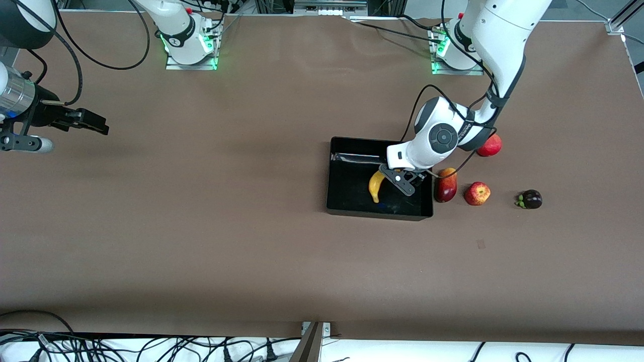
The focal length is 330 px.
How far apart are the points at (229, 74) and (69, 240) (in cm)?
77.7
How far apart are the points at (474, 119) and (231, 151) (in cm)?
77.4
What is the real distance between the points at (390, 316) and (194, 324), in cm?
57.9
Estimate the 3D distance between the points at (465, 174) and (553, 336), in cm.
53.9
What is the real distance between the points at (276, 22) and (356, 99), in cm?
46.6
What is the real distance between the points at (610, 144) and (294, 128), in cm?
111.7
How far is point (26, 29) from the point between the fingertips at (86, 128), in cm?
31.6
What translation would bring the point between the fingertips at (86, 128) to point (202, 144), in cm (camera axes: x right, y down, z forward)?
11.3, -1.1, 41.3
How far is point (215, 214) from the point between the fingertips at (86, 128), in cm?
44.4
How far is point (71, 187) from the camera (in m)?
1.105
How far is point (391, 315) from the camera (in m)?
0.977
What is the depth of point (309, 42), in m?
1.285
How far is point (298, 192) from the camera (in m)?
1.100
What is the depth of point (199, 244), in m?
1.046
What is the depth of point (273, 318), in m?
0.973
